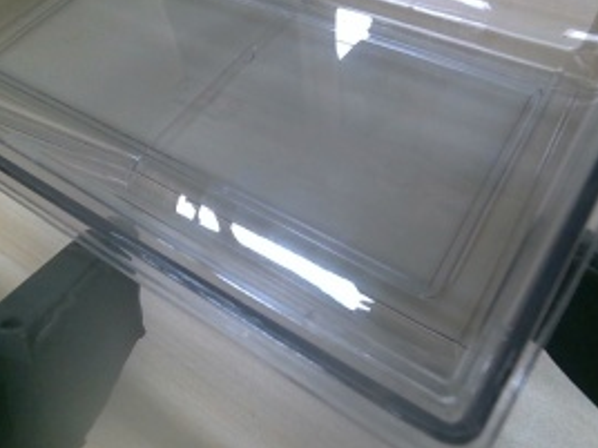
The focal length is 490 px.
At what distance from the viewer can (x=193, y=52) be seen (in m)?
0.220

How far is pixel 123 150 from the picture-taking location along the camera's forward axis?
19.1 cm

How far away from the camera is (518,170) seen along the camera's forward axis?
6.68 inches

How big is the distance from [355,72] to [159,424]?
152mm

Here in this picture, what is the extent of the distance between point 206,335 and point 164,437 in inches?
1.19

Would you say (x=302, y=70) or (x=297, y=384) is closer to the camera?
(x=297, y=384)

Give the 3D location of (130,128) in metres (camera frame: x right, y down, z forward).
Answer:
(-0.069, -0.039, 0.197)

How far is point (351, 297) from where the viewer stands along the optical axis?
0.150 m

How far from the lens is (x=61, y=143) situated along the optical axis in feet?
0.642

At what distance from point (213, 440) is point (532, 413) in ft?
0.280

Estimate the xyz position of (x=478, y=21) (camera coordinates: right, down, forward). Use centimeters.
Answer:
(8.0, -9.1, 21.6)

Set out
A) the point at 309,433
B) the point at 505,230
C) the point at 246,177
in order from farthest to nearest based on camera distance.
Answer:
1. the point at 246,177
2. the point at 505,230
3. the point at 309,433

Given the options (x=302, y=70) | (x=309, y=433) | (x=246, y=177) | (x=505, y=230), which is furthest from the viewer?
(x=302, y=70)

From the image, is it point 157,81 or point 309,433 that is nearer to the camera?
point 309,433

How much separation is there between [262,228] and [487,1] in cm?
15.6

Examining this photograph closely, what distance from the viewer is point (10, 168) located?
0.287 ft

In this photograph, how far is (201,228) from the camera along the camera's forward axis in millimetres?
168

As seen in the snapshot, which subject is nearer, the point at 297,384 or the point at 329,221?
the point at 297,384

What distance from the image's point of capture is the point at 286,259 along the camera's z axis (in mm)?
159

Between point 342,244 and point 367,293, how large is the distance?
0.019 metres

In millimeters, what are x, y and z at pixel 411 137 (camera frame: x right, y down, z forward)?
(42, -33, 182)

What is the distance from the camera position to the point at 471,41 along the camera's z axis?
20.9 cm

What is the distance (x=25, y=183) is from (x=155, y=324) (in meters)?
0.077
